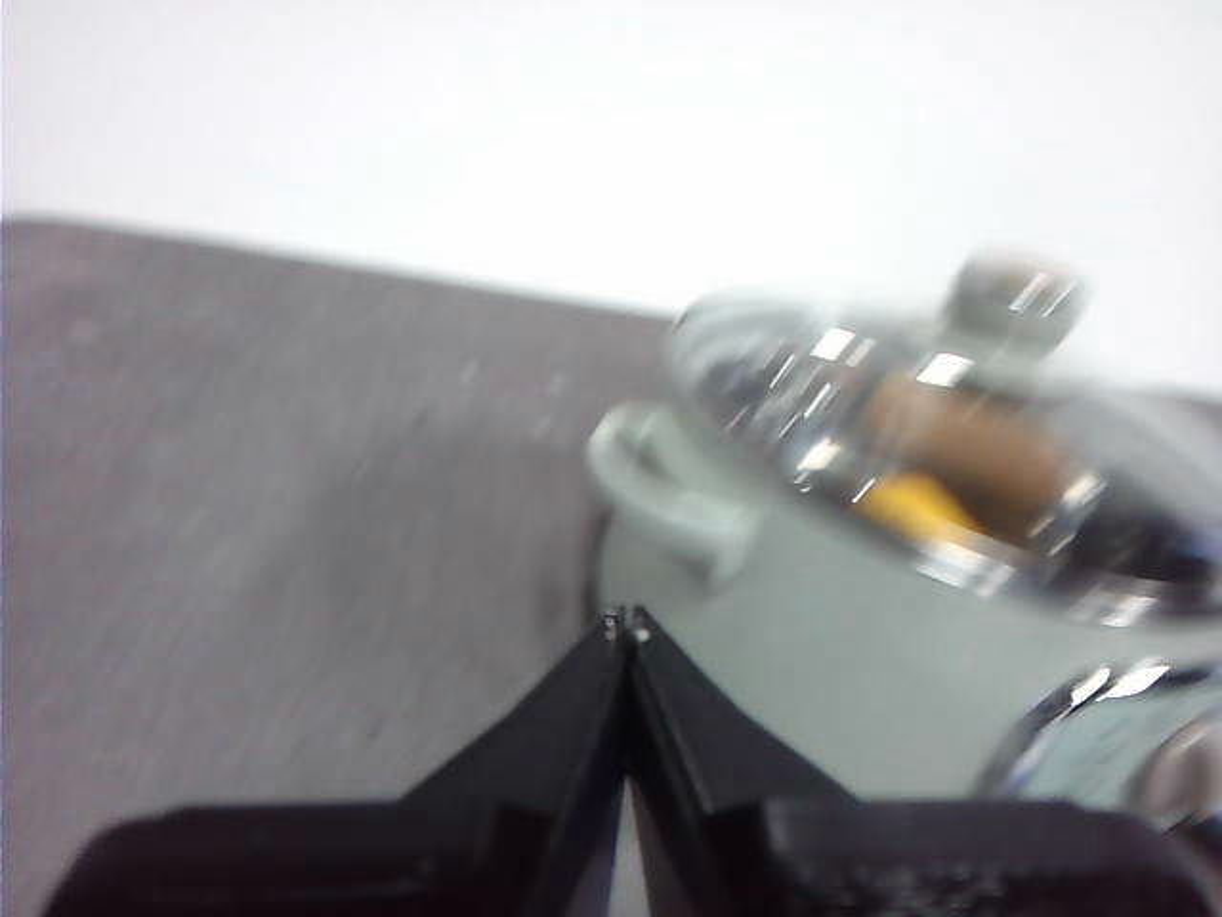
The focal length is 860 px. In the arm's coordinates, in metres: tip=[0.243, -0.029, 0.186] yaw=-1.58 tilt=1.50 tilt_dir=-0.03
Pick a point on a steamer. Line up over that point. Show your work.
Steamer: at (820, 631)
Where the gripper would land: below the picture
Error right in the picture ≈ 0.076 m
Error up in the picture ≈ 0.110 m
Picture right, in the arm's axes = (cos(yaw), sin(yaw)) = (cos(-1.58), sin(-1.58)) = (-0.009, -1.000)
Picture up, in the arm's axes = (-sin(yaw), cos(yaw)) = (1.000, -0.009)
Move = error right · picture right + error up · picture up = 0.076 · (-0.009, -1.000) + 0.110 · (1.000, -0.009) = (0.109, -0.077) m
Goal = tip + move = (0.243, -0.029) + (0.109, -0.077) = (0.352, -0.106) m
Length of the move = √(0.109² + (-0.077)²) = 0.133 m
Already lined up (within 0.02 m)? 0.133 ≥ 0.02, so no
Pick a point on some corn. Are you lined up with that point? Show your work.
Corn: at (913, 503)
Where the gripper would land: below the picture
Error right in the picture ≈ 0.151 m
Error up in the picture ≈ 0.239 m
Picture right, in the arm's axes = (cos(yaw), sin(yaw)) = (cos(-1.58), sin(-1.58)) = (-0.009, -1.000)
Picture up, in the arm's axes = (-sin(yaw), cos(yaw)) = (1.000, -0.009)
Move = error right · picture right + error up · picture up = 0.151 · (-0.009, -1.000) + 0.239 · (1.000, -0.009) = (0.238, -0.153) m
Goal = tip + move = (0.243, -0.029) + (0.238, -0.153) = (0.481, -0.182) m
Length of the move = √(0.238² + (-0.153)²) = 0.283 m
Lined up (within 0.02 m)? 0.283 ≥ 0.02, so no
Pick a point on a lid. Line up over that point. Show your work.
Lid: at (917, 409)
Where the gripper would land: below the picture
Error right in the picture ≈ 0.153 m
Error up in the picture ≈ 0.279 m
Picture right, in the arm's axes = (cos(yaw), sin(yaw)) = (cos(-1.58), sin(-1.58)) = (-0.009, -1.000)
Picture up, in the arm's axes = (-sin(yaw), cos(yaw)) = (1.000, -0.009)
Move = error right · picture right + error up · picture up = 0.153 · (-0.009, -1.000) + 0.279 · (1.000, -0.009) = (0.278, -0.156) m
Goal = tip + move = (0.243, -0.029) + (0.278, -0.156) = (0.521, -0.185) m
Length of the move = √(0.278² + (-0.156)²) = 0.319 m
Already lined up (within 0.02 m)? 0.319 ≥ 0.02, so no
